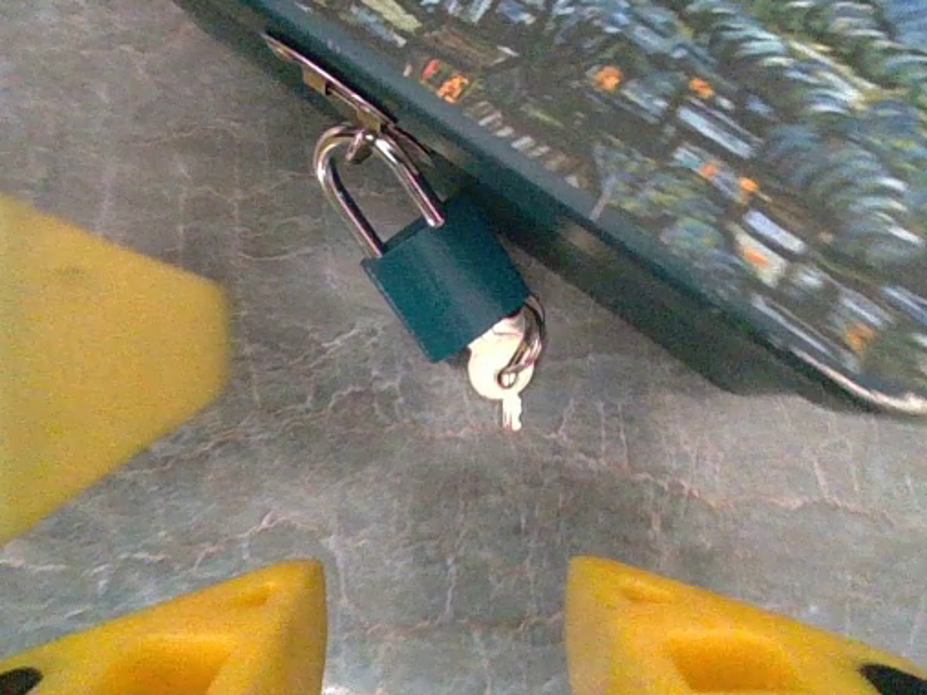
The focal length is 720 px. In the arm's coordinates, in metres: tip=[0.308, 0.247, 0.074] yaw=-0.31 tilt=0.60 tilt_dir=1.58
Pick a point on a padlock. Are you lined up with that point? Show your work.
Padlock: pixel (445, 273)
Spot straight below the gripper: (503, 522)
Offset right in the image ≈ -0.007 m
Offset up in the image ≈ 0.049 m
Image right, in the arm's axes = (cos(yaw), sin(yaw)) = (cos(-0.31), sin(-0.31)) = (0.952, -0.305)
Image up, in the arm's axes = (-sin(yaw), cos(yaw)) = (0.305, 0.952)
Move = offset right × image right + offset up × image up = -0.007 × (0.952, -0.305) + 0.049 × (0.305, 0.952) = (0.008, 0.049) m
Target = tip + move = (0.308, 0.247) + (0.008, 0.049) = (0.316, 0.296) m
Length of the move = √(0.008² + 0.049²) = 0.050 m
Lined up (within 0.02 m)? 0.050 ≥ 0.02, so no
